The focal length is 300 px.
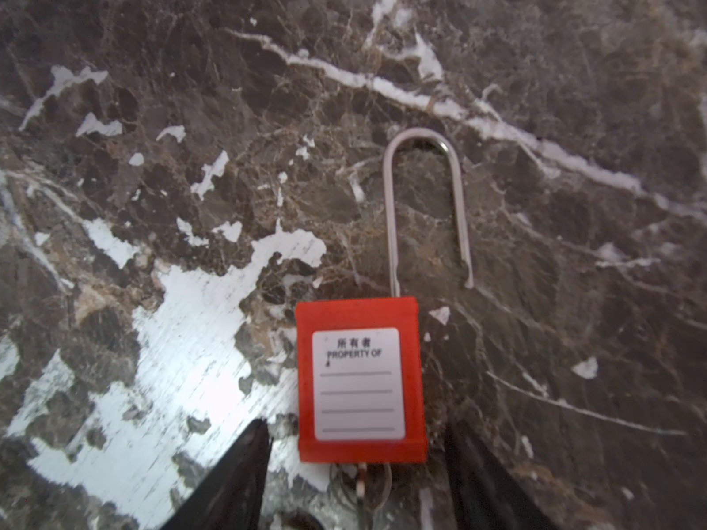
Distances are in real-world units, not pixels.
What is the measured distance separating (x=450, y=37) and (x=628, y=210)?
0.091 meters

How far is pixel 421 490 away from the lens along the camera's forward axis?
0.105 meters

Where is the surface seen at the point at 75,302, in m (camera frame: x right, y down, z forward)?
(-0.115, 0.014, 0.123)

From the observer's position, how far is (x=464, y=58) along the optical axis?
11.7 centimetres

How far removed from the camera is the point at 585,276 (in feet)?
0.349

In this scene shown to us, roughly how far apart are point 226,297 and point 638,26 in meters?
0.185

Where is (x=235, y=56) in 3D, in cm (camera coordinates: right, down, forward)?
(-5.0, -8.3, 12.6)

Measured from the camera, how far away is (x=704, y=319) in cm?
10.2

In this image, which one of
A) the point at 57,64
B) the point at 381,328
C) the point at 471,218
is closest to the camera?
the point at 381,328

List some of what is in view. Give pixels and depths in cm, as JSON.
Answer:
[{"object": "key", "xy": [364, 486], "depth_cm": 10.7}, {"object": "tabletop", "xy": [116, 92], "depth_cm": 13.0}, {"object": "red padlock", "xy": [359, 381], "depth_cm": 9.0}]

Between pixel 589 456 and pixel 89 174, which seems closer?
pixel 589 456

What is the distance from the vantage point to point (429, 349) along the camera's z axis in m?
0.109

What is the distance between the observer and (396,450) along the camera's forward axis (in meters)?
0.087

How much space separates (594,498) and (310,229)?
0.436 feet

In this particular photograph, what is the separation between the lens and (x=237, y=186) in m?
0.121

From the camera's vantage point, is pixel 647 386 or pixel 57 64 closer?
pixel 647 386

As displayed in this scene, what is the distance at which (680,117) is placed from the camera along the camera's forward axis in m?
0.108

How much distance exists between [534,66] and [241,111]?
4.61 inches
